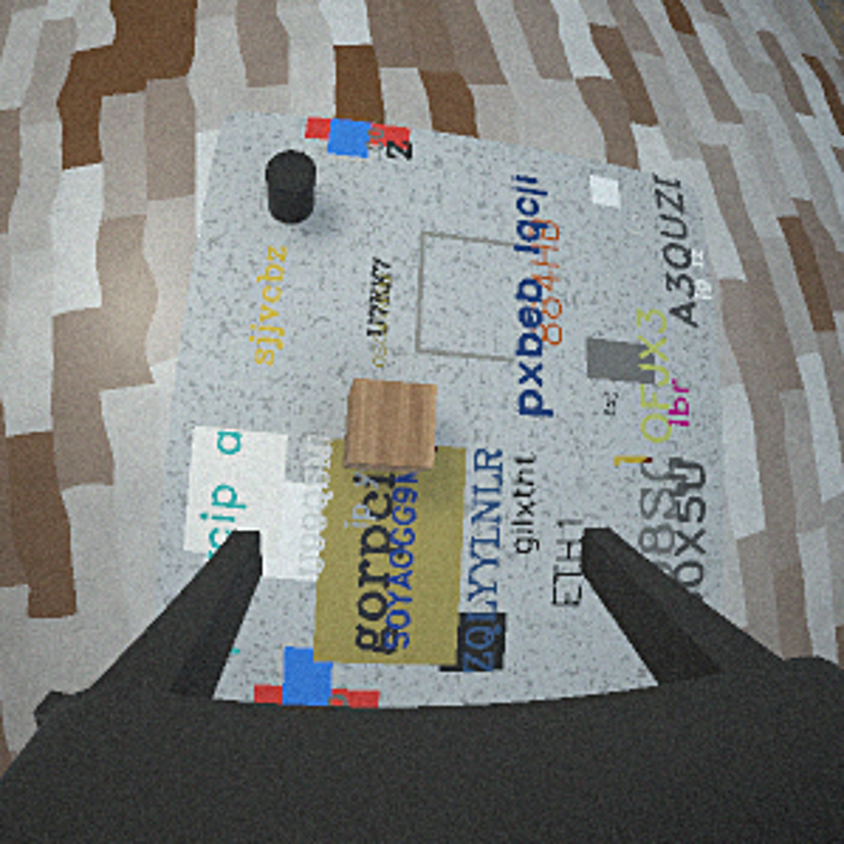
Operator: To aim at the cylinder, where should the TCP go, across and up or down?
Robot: About 0.061 metres left and 0.127 metres up.
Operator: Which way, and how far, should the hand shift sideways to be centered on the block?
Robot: 0.005 metres left, approximately.
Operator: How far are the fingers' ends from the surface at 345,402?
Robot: 0.226 metres.
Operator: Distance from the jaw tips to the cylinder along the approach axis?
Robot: Still 0.217 metres.
